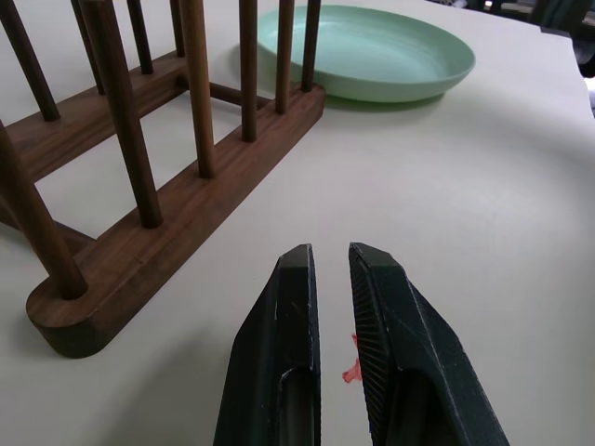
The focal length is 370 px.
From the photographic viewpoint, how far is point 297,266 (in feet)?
0.268

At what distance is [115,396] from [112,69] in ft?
0.333

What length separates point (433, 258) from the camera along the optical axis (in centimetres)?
17.5

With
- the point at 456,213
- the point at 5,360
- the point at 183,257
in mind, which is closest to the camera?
the point at 5,360

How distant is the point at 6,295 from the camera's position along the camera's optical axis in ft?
0.451

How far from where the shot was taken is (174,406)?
0.116 meters

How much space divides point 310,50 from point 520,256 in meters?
0.174

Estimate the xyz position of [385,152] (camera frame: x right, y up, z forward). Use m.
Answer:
(0.057, 0.047, 0.239)

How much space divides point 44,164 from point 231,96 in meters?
0.123

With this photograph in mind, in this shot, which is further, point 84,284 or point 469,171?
point 469,171

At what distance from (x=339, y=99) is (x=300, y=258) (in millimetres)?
229

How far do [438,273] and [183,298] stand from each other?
11.2 centimetres

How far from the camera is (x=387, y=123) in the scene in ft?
0.877

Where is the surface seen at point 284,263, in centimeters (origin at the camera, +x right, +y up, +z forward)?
(-0.3, -0.9, 8.4)

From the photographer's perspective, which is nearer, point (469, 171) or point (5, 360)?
point (5, 360)

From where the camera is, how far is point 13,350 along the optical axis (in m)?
0.123

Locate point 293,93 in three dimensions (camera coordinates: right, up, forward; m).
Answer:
(-0.004, 0.089, 0.249)

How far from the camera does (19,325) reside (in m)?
0.130

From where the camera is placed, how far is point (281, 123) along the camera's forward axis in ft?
0.724

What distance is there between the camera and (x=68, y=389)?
0.116m

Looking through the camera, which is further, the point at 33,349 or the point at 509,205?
the point at 509,205

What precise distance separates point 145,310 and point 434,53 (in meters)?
0.356

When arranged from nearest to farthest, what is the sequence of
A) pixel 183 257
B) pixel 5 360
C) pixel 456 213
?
pixel 5 360 < pixel 183 257 < pixel 456 213
